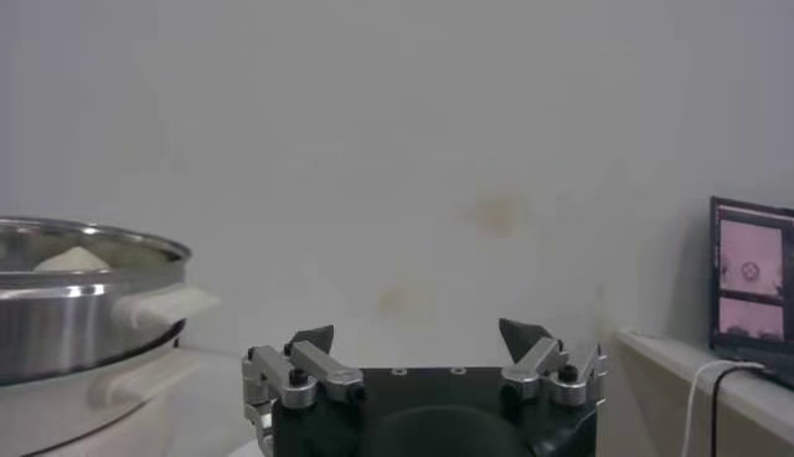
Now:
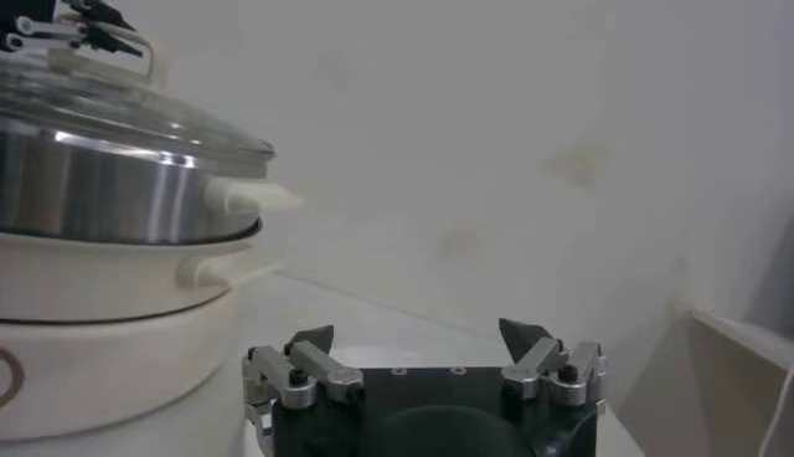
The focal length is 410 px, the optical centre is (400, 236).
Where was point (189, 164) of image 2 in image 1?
[98, 291]
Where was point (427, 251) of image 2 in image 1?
[365, 312]
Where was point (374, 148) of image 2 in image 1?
[303, 222]
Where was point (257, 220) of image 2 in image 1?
[178, 322]
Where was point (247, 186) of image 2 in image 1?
[155, 300]
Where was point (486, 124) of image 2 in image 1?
[404, 188]
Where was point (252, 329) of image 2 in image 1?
[192, 422]
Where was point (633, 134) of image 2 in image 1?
[535, 182]
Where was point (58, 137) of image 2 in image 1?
out of view
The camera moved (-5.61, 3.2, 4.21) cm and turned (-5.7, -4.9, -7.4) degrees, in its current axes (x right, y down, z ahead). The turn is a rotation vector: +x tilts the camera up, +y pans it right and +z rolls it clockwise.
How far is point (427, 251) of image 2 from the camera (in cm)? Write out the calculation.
In image 1: (365, 312)
Lens distortion: small
Corrected for the turn = (365, 312) rotated by (5.7, 4.9, 7.4) degrees = (394, 267)
Parallax in x = 394 − 427 = -33 px
Pixels from centre = 394 − 400 = -6 px
Depth = (focal length × move right − pixels from centre × move ahead) / parallax = (410 × (-5.61) − (-6) × 4.21) / (-33) = (-2300.1 − (-25.26)) / (-33) = -2274.84 / (-33) = 68.9 cm
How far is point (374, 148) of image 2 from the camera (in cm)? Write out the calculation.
In image 1: (303, 222)
Lens distortion: small
Corrected for the turn = (303, 222) rotated by (5.7, 4.9, 7.4) degrees = (344, 171)
Parallax in x = 344 − 374 = -30 px
Pixels from centre = 344 − 400 = -56 px
Depth = (focal length × move right − pixels from centre × move ahead) / parallax = (410 × (-5.61) − (-56) × 4.21) / (-30) = (-2300.1 − (-235.76)) / (-30) = -2064.34 / (-30) = 68.8 cm
